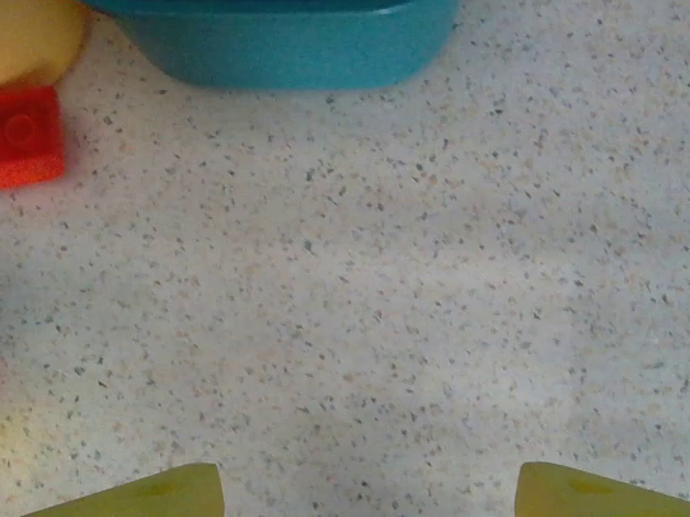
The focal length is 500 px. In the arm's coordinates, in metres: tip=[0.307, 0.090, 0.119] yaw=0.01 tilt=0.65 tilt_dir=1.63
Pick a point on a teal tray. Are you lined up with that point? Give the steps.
Teal tray: pixel (233, 41)
Going straight down, the gripper lands at: (377, 441)
Gap right in the picture ~ -0.048 m
Gap up in the picture ~ 0.139 m
Picture right, in the arm's axes = (cos(yaw), sin(yaw)) = (cos(0.01), sin(0.01)) = (1.000, 0.010)
Picture up, in the arm's axes = (-sin(yaw), cos(yaw)) = (-0.010, 1.000)
Move = gap right * picture right + gap up * picture up = -0.048 * (1.000, 0.010) + 0.139 * (-0.010, 1.000) = (-0.049, 0.139) m
New position = tip + move = (0.307, 0.090) + (-0.049, 0.139) = (0.258, 0.229) m
Distance to move = sqrt((-0.049)**2 + 0.139**2) = 0.147 m
Lined up (within 0.02 m)? 0.147 >= 0.02, so no
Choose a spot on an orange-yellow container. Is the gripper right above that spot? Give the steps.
Orange-yellow container: pixel (12, 38)
Going straight down, the gripper lands at: (377, 441)
Gap right in the picture ~ -0.138 m
Gap up in the picture ~ 0.153 m
Picture right, in the arm's axes = (cos(yaw), sin(yaw)) = (cos(0.01), sin(0.01)) = (1.000, 0.010)
Picture up, in the arm's axes = (-sin(yaw), cos(yaw)) = (-0.010, 1.000)
Move = gap right * picture right + gap up * picture up = -0.138 * (1.000, 0.010) + 0.153 * (-0.010, 1.000) = (-0.140, 0.152) m
New position = tip + move = (0.307, 0.090) + (-0.140, 0.152) = (0.167, 0.242) m
Distance to move = sqrt((-0.140)**2 + 0.152**2) = 0.207 m
Lined up (within 0.02 m)? 0.207 >= 0.02, so no
